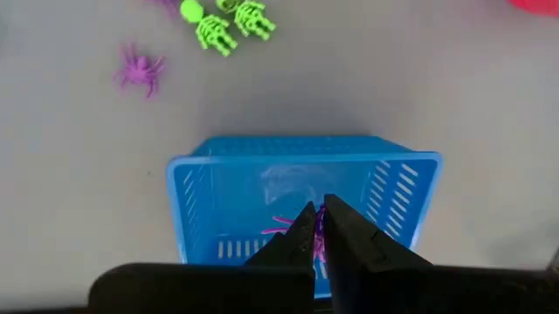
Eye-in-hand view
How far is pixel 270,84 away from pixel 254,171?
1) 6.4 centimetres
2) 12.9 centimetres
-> 1
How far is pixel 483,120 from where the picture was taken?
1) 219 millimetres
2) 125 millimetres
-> 1
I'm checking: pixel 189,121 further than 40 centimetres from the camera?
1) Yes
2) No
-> 2
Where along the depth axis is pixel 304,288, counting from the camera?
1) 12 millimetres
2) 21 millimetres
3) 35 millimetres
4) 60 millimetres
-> 3
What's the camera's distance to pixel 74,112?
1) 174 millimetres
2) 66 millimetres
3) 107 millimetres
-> 1
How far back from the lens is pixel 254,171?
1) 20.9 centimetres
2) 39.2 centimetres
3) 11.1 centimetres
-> 1
